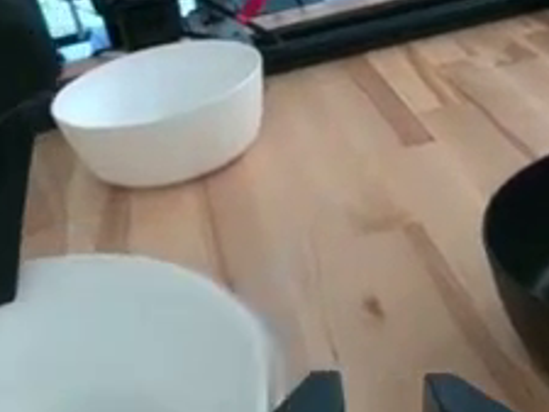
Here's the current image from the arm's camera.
Tell me the distance from the viewpoint to the surface at <372, 64>. Report lengths in cm. -> roughly 71.6 cm
Tell me the distance from the viewpoint to the surface at <445, 347>. Report lengths in cm. -> roughly 37.6 cm
Tell me the distance from the viewpoint to the surface at <362, 235>. Report lengths in cm. -> roughly 47.8 cm
